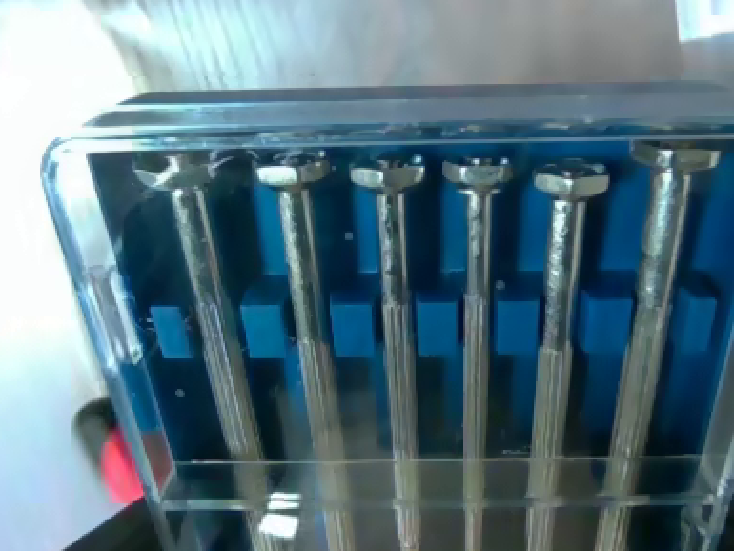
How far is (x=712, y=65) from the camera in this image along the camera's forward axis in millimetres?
130

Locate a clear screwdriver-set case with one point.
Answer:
[437, 336]

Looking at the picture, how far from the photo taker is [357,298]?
67 millimetres

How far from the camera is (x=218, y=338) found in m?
0.070

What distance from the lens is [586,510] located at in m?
0.074

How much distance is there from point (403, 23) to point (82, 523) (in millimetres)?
158

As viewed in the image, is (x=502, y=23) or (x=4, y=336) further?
(x=4, y=336)

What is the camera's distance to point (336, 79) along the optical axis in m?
0.139

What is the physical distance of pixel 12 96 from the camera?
0.148 meters

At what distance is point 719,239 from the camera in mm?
61

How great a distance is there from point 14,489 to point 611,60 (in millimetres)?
190

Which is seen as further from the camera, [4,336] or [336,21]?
[4,336]

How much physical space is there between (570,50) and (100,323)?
111 millimetres

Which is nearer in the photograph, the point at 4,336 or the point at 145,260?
the point at 145,260

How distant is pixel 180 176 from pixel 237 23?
88mm

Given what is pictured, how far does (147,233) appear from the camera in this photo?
0.219ft

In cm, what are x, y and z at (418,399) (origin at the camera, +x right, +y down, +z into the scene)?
(0.6, 1.5, 7.2)

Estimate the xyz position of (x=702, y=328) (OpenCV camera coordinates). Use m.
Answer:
(0.036, 0.006, 0.063)
